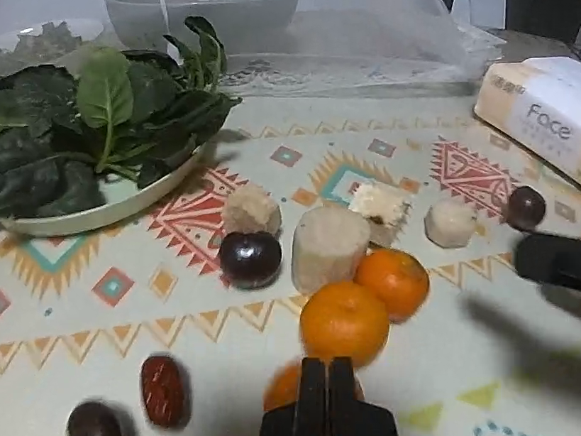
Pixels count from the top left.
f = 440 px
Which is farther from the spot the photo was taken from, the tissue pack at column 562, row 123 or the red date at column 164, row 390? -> The tissue pack.
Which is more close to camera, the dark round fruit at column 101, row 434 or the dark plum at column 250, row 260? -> The dark round fruit.
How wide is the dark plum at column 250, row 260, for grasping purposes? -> Approximately 2.9 cm.
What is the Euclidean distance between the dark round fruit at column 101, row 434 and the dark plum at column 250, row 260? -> Approximately 10.1 cm.
